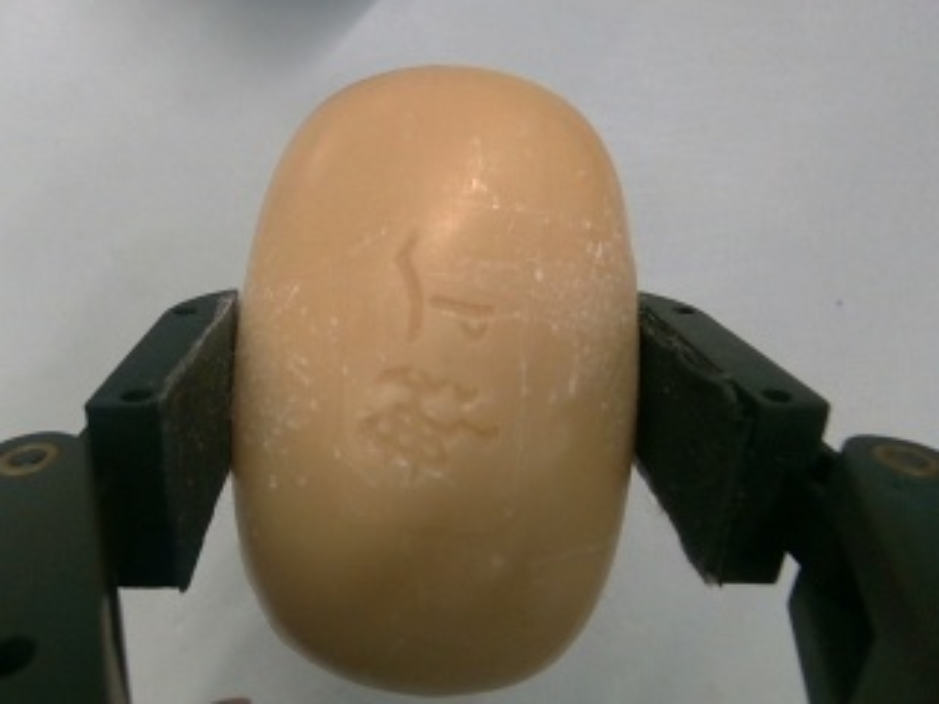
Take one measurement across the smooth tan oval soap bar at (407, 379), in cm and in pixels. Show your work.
Real span ≈ 5.7 cm
Opposite edges: (236, 375), (635, 386)
Apparent span = √((635 − 236)² + (386 − 375)²) = 399 px
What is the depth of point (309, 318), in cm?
8.5
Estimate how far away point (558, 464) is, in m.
0.082
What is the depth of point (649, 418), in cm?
9.4
